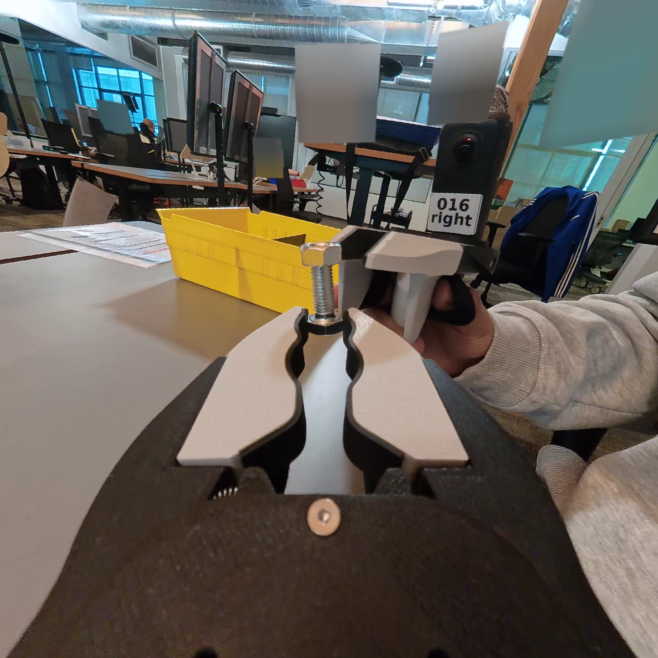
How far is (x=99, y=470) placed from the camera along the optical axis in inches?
6.81

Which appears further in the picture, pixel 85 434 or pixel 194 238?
pixel 194 238

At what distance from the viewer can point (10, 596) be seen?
0.397ft

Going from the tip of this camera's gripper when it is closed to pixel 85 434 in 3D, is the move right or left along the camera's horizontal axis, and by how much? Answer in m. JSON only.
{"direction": "left", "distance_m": 0.168}

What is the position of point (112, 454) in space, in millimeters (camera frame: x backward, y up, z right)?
(-183, -83, -144)

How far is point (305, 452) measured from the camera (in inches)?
8.19

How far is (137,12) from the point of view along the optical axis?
14.733 feet

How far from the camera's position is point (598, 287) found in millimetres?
3712

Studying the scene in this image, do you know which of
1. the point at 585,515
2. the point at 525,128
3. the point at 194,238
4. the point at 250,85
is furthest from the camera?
the point at 525,128

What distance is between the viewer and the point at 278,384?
0.273ft

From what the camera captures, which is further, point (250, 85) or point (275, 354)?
point (250, 85)

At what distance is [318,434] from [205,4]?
6.122 metres

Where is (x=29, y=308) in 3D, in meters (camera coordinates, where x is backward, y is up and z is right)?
(-0.315, 0.023, -0.342)

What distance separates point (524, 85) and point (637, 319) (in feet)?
8.929

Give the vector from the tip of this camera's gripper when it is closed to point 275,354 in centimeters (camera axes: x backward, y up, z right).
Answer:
(4.9, -1.8, -1.7)

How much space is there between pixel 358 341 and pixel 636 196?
549.0cm

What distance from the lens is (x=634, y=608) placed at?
14.2 cm

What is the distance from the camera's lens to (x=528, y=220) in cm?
209.6

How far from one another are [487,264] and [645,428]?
1.005 feet

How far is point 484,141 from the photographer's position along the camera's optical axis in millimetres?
187

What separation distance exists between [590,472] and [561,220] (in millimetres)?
2300

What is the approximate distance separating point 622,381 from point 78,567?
38.5 cm

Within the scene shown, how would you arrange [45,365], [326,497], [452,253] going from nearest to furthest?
[326,497] < [452,253] < [45,365]

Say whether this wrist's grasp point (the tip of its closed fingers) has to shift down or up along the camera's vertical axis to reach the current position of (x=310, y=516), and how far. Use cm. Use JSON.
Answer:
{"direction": "down", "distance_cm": 4.4}

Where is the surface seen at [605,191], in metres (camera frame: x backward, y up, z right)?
(-2.989, 1.486, 2.996)

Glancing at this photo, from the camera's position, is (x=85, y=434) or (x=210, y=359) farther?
(x=210, y=359)

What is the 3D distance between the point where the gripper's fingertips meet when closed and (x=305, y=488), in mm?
123
